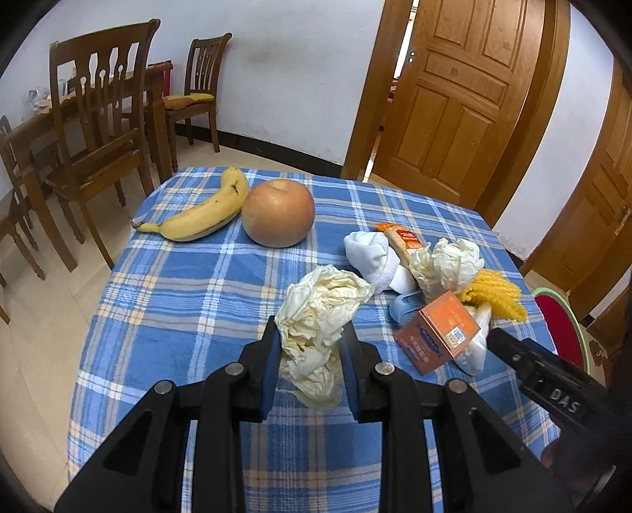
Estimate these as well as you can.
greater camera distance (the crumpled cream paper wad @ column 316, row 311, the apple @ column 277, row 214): apple
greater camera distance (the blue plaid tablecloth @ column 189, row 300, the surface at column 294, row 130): surface at column 294, row 130
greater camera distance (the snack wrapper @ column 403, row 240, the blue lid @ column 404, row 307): snack wrapper
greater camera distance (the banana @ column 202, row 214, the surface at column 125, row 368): banana @ column 202, row 214
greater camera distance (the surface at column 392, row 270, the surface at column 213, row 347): surface at column 392, row 270
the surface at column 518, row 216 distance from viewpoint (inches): 39.7
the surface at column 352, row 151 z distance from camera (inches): 51.1
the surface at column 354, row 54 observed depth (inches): 35.9
